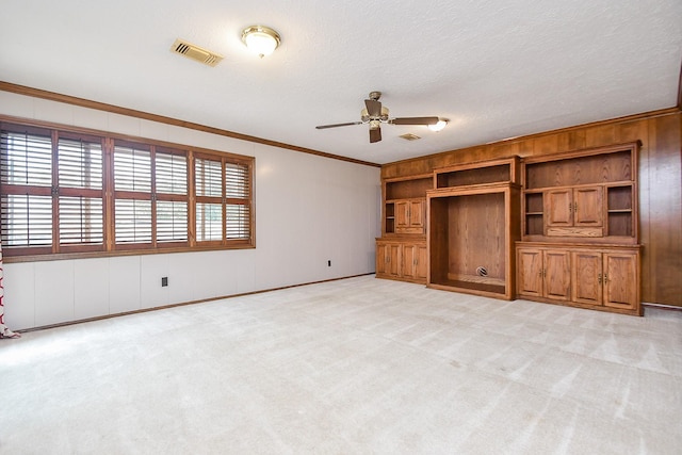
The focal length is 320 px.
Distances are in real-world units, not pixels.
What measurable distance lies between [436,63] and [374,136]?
109 centimetres

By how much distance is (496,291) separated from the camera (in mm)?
5348

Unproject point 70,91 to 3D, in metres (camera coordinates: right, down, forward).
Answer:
(-3.09, -1.56, 3.62)

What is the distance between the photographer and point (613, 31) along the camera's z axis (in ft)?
8.22

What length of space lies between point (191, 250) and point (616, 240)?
619cm

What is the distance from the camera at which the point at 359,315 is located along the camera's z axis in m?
4.10

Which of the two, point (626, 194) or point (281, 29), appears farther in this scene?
point (626, 194)

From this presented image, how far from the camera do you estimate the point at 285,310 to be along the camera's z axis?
4352 mm

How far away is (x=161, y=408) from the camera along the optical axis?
2025mm

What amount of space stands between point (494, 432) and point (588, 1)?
287 centimetres

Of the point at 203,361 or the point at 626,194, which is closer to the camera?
the point at 203,361

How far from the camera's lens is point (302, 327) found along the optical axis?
3621mm

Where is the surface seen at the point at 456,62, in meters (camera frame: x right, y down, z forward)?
(1.09, -1.56, 2.99)

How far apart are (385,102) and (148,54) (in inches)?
100

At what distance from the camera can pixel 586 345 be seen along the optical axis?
10.1ft

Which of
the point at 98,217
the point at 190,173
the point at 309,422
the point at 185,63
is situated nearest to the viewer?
the point at 309,422

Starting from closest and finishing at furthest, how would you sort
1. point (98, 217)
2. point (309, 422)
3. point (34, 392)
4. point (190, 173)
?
point (309, 422) → point (34, 392) → point (98, 217) → point (190, 173)

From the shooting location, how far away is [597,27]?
246 centimetres

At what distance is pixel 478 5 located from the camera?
2215mm

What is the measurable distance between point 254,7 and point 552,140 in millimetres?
4927

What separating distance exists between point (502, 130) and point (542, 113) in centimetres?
79

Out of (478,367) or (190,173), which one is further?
(190,173)

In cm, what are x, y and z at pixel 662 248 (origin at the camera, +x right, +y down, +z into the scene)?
(431, 29, 424)
